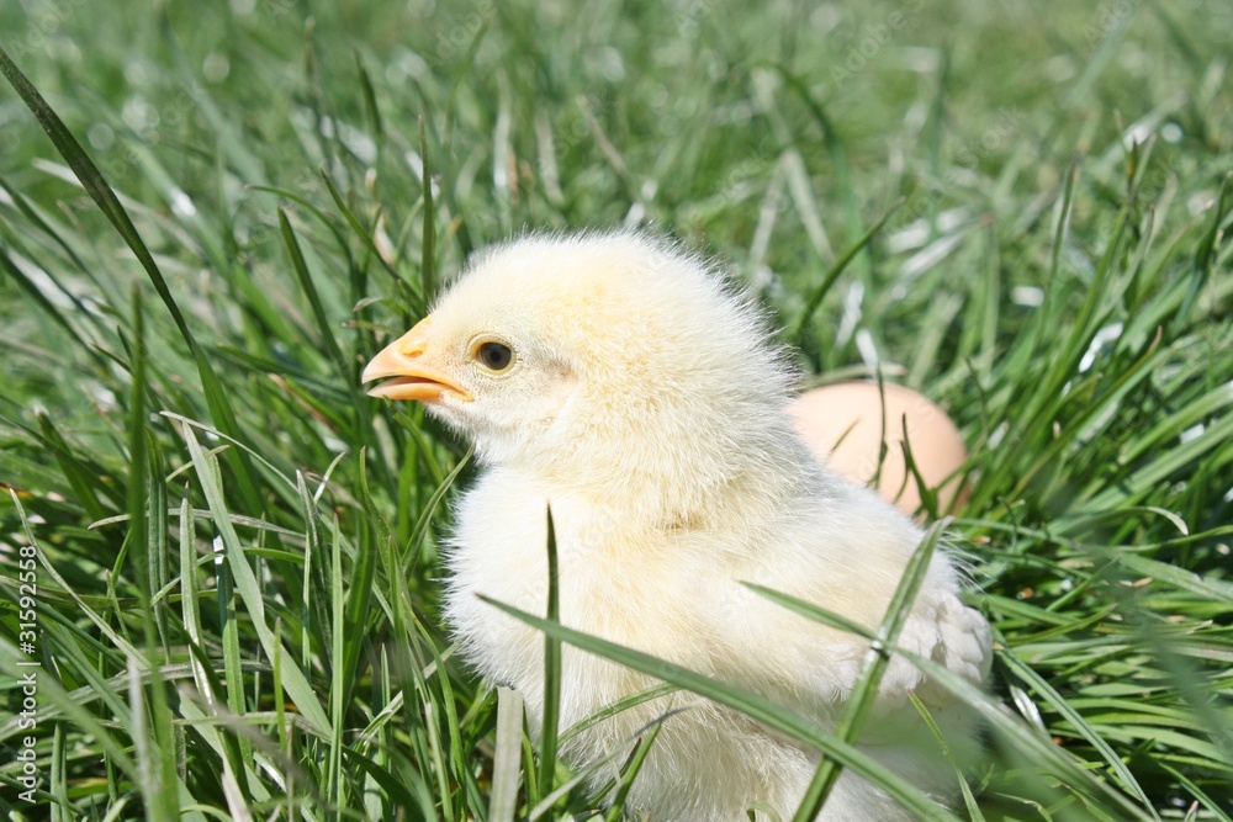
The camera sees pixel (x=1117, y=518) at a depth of 0.302 m.
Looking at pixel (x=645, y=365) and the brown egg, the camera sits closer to pixel (x=645, y=365).
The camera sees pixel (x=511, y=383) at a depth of 0.258 m.
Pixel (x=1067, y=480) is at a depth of 0.313 m.
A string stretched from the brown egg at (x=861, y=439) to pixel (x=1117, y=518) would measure 0.063 m.
